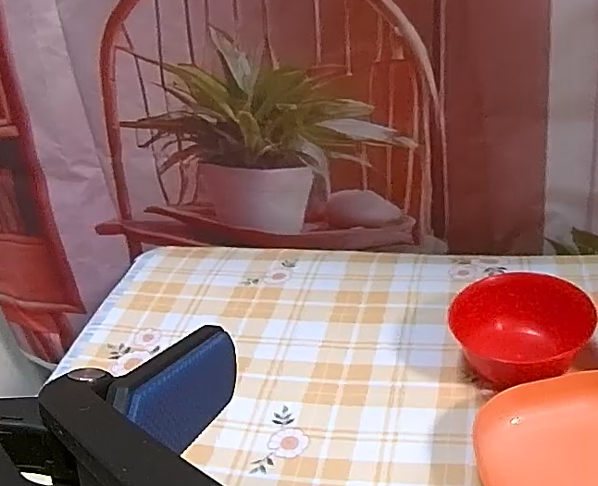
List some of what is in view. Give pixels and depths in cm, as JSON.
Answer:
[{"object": "orange square plate", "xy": [586, 447], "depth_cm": 41.7}]

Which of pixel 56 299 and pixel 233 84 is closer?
pixel 233 84

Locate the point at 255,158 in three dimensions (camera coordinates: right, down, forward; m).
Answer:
(-0.047, -0.089, 0.736)

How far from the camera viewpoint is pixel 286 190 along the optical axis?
2.449 feet

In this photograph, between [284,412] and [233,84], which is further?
[233,84]

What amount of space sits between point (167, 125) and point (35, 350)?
0.530 meters

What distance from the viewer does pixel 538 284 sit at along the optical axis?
0.517 m

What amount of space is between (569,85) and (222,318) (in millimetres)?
385

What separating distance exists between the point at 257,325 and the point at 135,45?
332 mm

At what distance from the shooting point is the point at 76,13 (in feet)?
2.335

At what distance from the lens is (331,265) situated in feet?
2.137

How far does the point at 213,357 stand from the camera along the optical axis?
0.132 m

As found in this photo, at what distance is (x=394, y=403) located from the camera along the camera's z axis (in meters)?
0.495

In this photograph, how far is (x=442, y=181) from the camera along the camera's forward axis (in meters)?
0.693

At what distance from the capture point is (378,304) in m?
0.595

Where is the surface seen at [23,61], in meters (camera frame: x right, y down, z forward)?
(-0.342, -0.204, 0.768)

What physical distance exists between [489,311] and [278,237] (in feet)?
1.037

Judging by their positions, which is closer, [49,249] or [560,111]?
[560,111]
